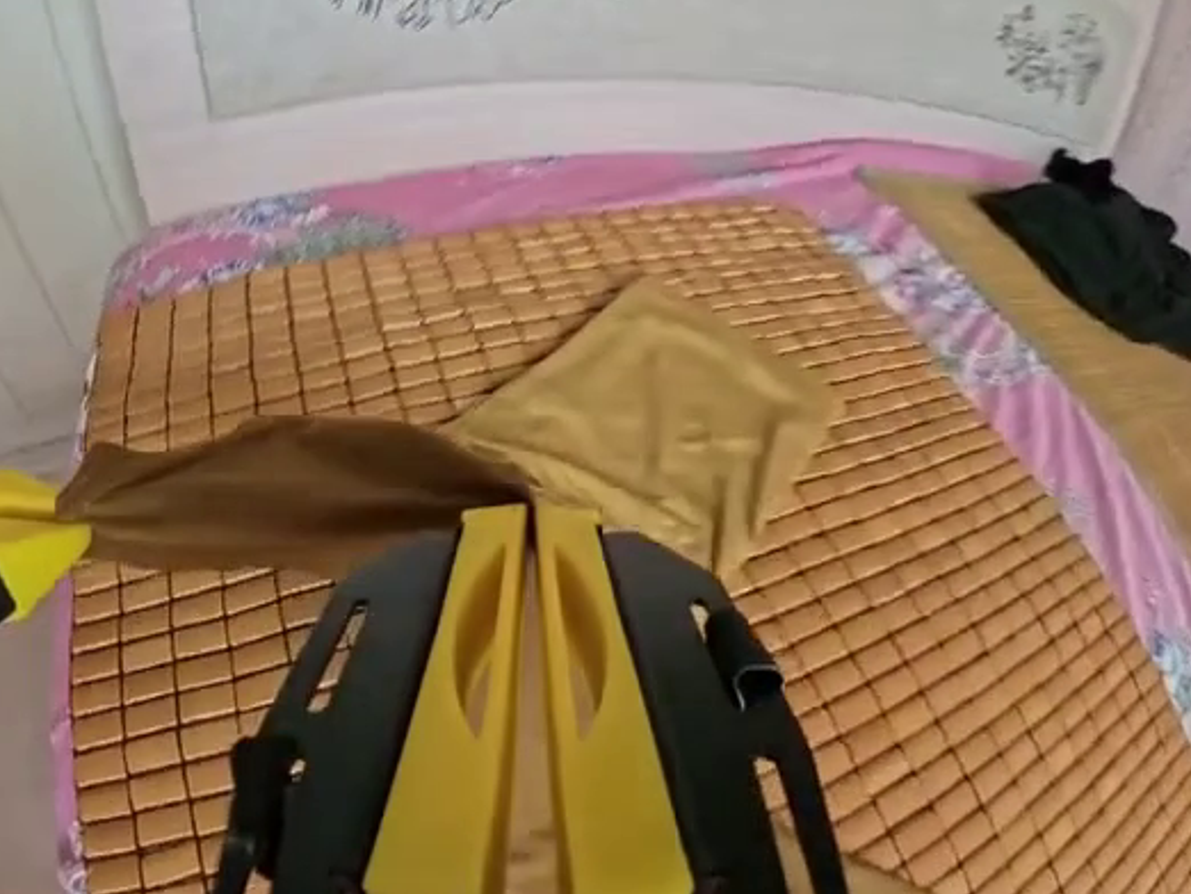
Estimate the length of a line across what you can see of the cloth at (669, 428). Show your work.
True size ≈ 22.3 cm
Edge pixels: (548, 357), (786, 497)
Size in the image = sqrt((786 - 548)^2 + (497 - 357)^2) = 276 px
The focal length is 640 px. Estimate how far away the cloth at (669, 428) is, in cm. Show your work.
Depth = focal length * true size / size in the image = 640 * 22.3 / 276 = 51.7 cm
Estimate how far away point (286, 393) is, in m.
0.512
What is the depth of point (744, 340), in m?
0.557
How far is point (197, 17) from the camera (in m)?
0.513
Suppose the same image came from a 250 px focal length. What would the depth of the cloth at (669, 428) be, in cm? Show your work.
Depth = focal length * true size / size in the image = 250 * 22.3 / 276 = 20.2 cm
